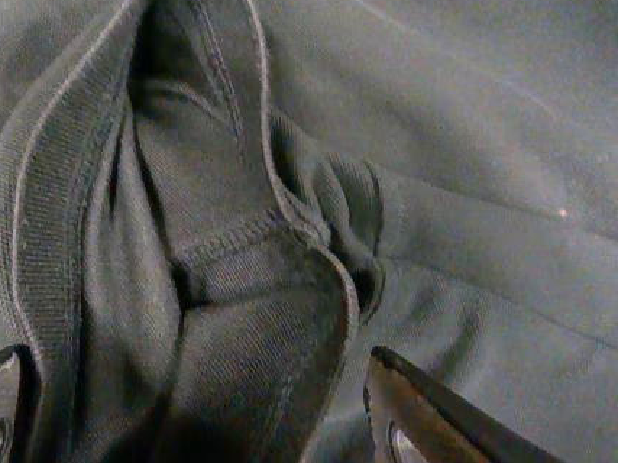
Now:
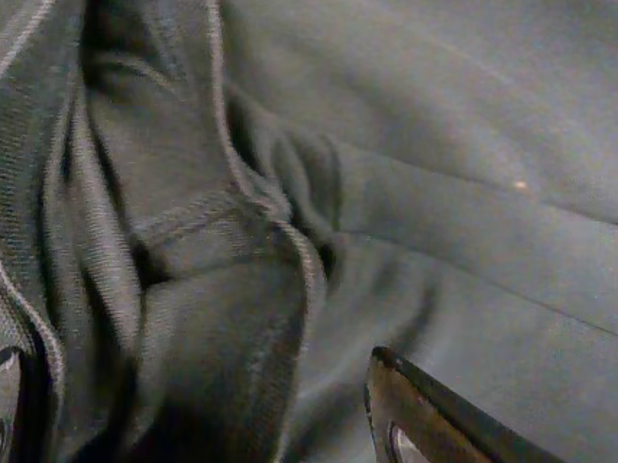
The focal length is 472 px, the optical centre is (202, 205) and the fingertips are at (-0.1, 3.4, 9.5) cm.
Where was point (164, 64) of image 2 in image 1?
[211, 90]
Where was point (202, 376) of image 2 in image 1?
[234, 400]
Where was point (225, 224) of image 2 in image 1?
[265, 248]
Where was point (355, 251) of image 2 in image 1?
[394, 276]
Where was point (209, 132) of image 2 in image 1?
[253, 158]
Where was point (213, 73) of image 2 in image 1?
[260, 102]
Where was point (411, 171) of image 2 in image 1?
[452, 198]
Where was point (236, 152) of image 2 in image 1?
[280, 179]
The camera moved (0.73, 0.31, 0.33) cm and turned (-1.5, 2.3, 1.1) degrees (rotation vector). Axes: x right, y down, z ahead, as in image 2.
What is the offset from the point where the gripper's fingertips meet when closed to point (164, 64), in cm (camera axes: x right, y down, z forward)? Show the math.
Same point in image 1: (211, 90)
Lens distortion: small
Corrected for the turn = (211, 90) rotated by (1.5, -2.3, -1.1) degrees = (190, 77)
Disparity in x = 190 − 164 = 26 px
Pixels from centre = 190 − 202 = -12 px
Depth = (focal length × move right − pixels from centre × move ahead) ÷ disparity = (472 × 0.73 − (-12) × 0.33) ÷ 26 = (344.56 − (-3.96)) ÷ 26 = 348.52 ÷ 26 = 13.4 cm
Right of the camera = (x − centre x) × depth ÷ focal length = (164 − 202) × 13.4 ÷ 472 = -1.1 cm
Down from the camera = (y − centre y) × depth ÷ focal length = (64 − 205) × 13.4 ÷ 472 = -4.0 cm
Offset = (right, down, depth) − fingertips = (-1.1, -4.0, 13.4) − (-0.1, 3.4, 9.5) = (-1.0, -7.4, 3.9) cm
Between the fingers? no
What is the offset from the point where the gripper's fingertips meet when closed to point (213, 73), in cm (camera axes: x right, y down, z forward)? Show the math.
Same point in image 1: (260, 102)
Lens distortion: small
Corrected for the turn = (260, 102) rotated by (1.5, -2.3, -1.1) degrees = (239, 89)
Disparity in x = 239 − 213 = 26 px
Pixels from centre = 239 − 202 = 37 px
Depth = (focal length × move right − pixels from centre × move ahead) ÷ disparity = (472 × 0.73 − 37 × 0.33) ÷ 26 = (344.56 − 12.21) ÷ 26 = 332.35 ÷ 26 = 12.8 cm
Right of the camera = (x − centre x) × depth ÷ focal length = (213 − 202) × 12.8 ÷ 472 = 0.3 cm
Down from the camera = (y − centre y) × depth ÷ focal length = (73 − 205) × 12.8 ÷ 472 = -3.6 cm
Offset = (right, down, depth) − fingertips = (0.3, -3.6, 12.8) − (-0.1, 3.4, 9.5) = (0.4, -7.0, 3.3) cm
Between the fingers? no
